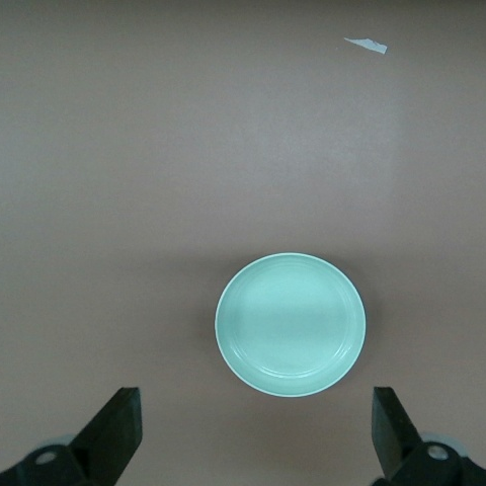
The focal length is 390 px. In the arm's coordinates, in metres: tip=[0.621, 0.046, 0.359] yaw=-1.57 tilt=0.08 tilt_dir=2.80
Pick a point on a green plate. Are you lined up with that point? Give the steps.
Green plate: pixel (290, 326)
Spot straight below the gripper: (282, 249)
Offset right in the image ≈ 0.009 m
Offset up in the image ≈ -0.106 m
Image right, in the arm's axes = (cos(yaw), sin(yaw)) = (cos(-1.57), sin(-1.57)) = (0.001, -1.000)
Image up, in the arm's axes = (-sin(yaw), cos(yaw)) = (1.000, 0.001)
Move = offset right × image right + offset up × image up = 0.009 × (0.001, -1.000) + (-0.106) × (1.000, 0.001) = (-0.106, -0.009) m
Goal = tip + move = (0.621, 0.046) + (-0.106, -0.009) = (0.515, 0.037) m
Distance to move = √((-0.106)² + (-0.009)²) = 0.106 m
Lined up (within 0.02 m)? 0.106 ≥ 0.02, so no
